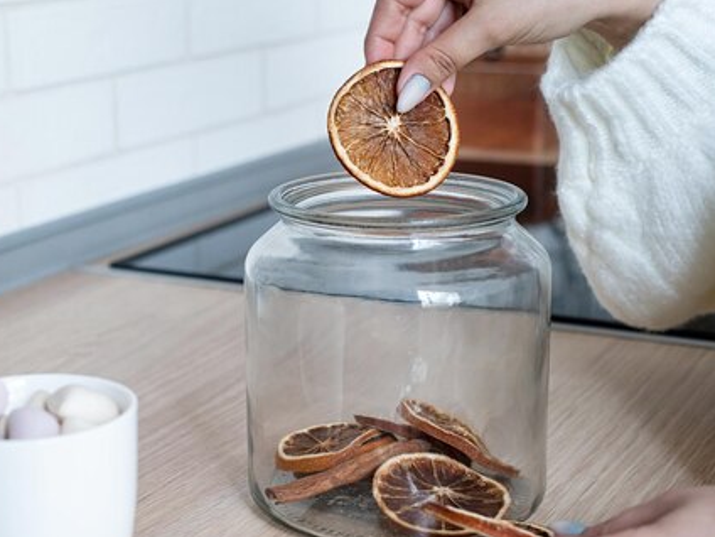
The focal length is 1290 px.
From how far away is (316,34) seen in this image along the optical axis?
6.21 feet

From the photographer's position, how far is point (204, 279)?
4.29ft

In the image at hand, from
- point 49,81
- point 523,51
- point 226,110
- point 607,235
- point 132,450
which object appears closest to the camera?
point 132,450

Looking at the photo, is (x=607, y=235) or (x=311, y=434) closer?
(x=311, y=434)

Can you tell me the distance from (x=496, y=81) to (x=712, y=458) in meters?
2.12

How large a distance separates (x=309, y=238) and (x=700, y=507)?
0.95 feet

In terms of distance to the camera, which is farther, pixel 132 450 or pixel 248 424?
pixel 248 424

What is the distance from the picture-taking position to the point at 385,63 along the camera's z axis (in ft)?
2.69

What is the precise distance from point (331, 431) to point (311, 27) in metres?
1.18

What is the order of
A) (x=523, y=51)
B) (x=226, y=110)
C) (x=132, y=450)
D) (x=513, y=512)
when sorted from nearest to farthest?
(x=132, y=450)
(x=513, y=512)
(x=226, y=110)
(x=523, y=51)

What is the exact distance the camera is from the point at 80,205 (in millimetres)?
1422

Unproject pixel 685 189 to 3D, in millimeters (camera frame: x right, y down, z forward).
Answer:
(241, -57, 954)

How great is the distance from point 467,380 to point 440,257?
4.0 inches

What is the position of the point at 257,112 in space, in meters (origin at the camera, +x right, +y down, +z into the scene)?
(-0.14, -0.21, 1.76)

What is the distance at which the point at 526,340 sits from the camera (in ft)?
2.64

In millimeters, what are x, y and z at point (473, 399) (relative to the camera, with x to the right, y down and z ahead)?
(74, 83, 822)

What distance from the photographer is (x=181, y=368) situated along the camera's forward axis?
1043 millimetres

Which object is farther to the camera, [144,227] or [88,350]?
[144,227]

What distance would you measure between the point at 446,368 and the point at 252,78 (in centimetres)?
99

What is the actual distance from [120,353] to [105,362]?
0.02 meters

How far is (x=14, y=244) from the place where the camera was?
4.26 feet

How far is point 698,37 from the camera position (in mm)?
924

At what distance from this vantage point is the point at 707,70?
0.93 metres
